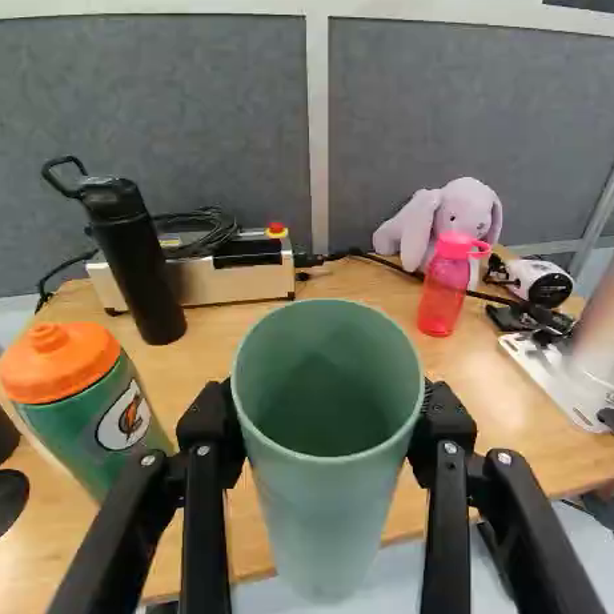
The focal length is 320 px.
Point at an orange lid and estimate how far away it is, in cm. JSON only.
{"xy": [55, 360], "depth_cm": 21.1}
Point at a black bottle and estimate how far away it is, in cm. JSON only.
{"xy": [120, 220], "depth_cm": 41.9}
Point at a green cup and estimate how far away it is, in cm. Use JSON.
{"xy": [326, 377], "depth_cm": 17.0}
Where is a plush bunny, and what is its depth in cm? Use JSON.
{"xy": [464, 207], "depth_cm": 57.8}
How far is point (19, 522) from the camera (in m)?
0.310
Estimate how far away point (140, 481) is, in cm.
10.9
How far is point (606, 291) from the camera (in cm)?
41.0
